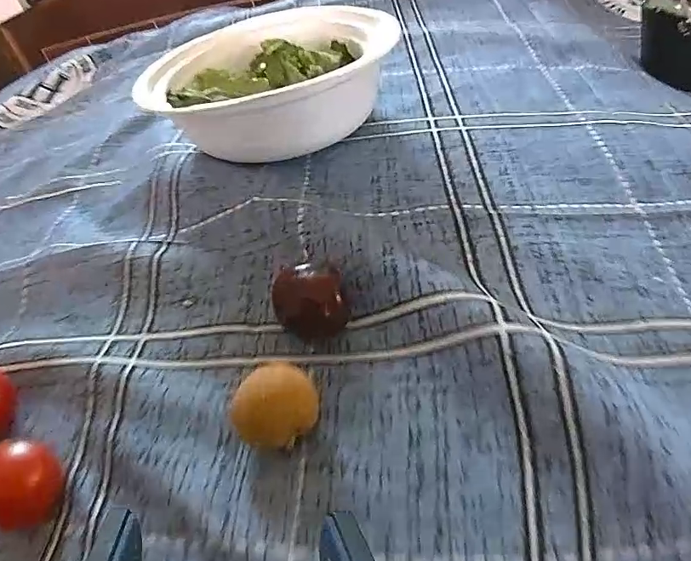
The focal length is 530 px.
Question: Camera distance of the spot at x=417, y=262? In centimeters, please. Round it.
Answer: 19 cm

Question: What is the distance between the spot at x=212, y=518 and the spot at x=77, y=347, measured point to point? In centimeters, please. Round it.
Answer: 11 cm

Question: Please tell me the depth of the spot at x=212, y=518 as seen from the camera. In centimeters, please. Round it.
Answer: 14 cm

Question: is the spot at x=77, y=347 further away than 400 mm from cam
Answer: nope

